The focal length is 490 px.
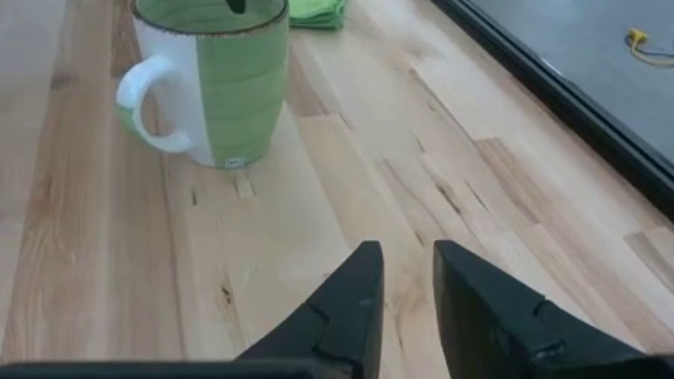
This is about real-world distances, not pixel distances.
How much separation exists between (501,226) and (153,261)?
0.697 feet

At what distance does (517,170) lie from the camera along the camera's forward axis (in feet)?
1.165

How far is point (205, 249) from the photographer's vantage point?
28.2 cm

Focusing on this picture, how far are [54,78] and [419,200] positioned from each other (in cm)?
30.7

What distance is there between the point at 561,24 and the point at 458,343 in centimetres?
308.2

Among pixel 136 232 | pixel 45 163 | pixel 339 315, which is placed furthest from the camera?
pixel 45 163

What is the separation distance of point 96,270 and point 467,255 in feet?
0.764

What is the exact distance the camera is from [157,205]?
0.998 ft

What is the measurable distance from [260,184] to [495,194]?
6.34 inches

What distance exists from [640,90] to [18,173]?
2587 mm

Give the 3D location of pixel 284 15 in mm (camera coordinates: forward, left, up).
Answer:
(282, 30, 102)

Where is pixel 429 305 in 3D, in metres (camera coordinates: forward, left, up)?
(0.265, -0.051, -0.063)

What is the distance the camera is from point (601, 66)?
2.388 metres

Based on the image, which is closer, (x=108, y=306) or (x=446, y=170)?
(x=108, y=306)

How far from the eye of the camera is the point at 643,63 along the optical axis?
2447 millimetres

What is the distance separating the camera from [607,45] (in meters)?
2.563

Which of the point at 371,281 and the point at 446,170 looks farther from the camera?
the point at 446,170

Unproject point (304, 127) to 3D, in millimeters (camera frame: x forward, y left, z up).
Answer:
(374, 25, 48)

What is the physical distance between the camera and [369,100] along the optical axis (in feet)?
1.343

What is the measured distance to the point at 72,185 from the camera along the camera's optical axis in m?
0.312

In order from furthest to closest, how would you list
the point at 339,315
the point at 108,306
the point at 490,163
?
the point at 490,163 → the point at 108,306 → the point at 339,315

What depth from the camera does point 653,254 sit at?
0.303 m
